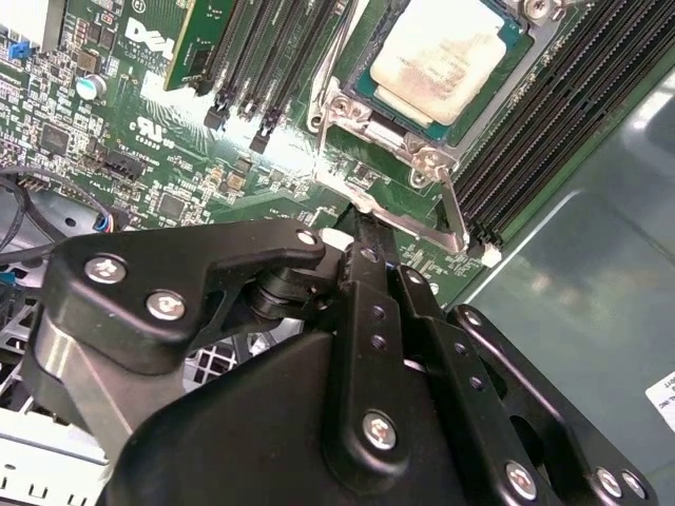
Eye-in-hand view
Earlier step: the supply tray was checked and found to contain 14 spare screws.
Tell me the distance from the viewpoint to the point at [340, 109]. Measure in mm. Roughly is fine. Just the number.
177
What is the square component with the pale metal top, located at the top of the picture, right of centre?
A computer processor
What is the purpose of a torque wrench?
A torque wrench is used to tighten a fastener to a specified torque.
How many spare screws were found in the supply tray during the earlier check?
The supply tray was found to contain 14 spare screws.
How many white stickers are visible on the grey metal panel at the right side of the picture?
One
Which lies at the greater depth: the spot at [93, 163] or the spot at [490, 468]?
spot at [93, 163]
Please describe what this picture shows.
The picture shows a black mechanical gripper reaching over a green computer motherboard, which has a processor and black memory sockets, inside a metal chassis.
